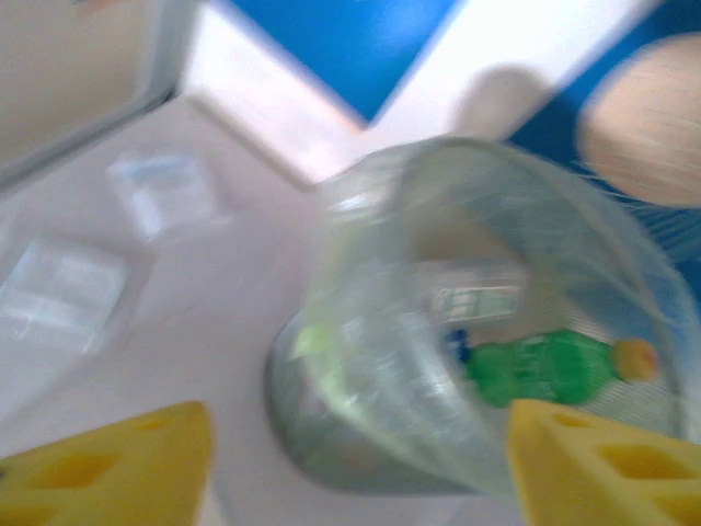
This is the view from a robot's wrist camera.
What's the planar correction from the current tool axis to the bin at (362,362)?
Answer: 0.1 in to the right and 3.0 in down.
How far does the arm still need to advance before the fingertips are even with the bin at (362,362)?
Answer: 4.5 in.
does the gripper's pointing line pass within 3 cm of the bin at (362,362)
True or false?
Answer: false
